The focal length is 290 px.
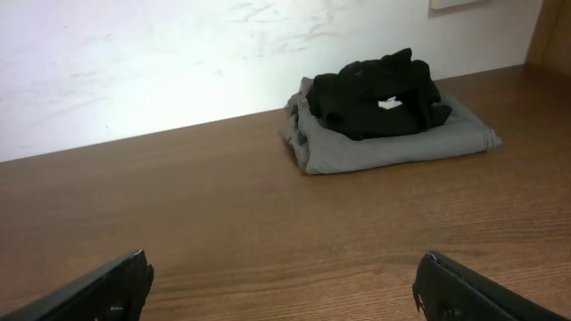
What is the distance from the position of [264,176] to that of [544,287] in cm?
32.0

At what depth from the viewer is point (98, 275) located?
7.2cm

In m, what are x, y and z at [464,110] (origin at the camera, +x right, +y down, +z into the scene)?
(0.270, -0.073, 0.427)

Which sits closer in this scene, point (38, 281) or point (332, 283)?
point (332, 283)

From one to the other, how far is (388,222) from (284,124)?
0.983 ft

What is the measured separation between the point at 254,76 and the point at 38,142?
0.49 m

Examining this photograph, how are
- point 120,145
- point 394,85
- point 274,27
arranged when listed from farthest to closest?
point 120,145 > point 274,27 > point 394,85

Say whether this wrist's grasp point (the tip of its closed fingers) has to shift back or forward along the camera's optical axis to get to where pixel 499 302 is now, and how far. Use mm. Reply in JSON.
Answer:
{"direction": "back", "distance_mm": 33}

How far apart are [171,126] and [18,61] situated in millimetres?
288

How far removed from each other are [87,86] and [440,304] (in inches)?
26.53

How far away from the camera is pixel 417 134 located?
15.45 inches

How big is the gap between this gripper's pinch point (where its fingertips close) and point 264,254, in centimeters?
22.7

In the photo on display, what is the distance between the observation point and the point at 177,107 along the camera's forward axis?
1.989 ft

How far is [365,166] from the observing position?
15.40 inches

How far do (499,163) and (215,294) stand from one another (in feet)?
1.23

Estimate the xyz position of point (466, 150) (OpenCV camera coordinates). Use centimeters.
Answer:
(24.7, -1.2, 38.7)

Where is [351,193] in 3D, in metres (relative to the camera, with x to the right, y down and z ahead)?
(0.088, 0.043, 0.368)

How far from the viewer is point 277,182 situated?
41.1 cm

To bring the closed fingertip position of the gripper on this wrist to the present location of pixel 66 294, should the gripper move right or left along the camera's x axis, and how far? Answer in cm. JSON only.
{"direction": "left", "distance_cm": 4.7}

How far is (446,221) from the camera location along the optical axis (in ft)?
1.00

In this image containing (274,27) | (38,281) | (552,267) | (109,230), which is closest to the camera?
(552,267)

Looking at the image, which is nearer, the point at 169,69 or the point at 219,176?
the point at 219,176

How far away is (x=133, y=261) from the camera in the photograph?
0.281 feet

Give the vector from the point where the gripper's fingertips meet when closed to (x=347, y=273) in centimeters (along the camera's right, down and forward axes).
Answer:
(6.2, 7.4, 18.1)

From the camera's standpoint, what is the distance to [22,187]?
525 millimetres

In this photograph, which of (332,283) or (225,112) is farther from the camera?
(225,112)

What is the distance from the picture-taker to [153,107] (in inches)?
23.69
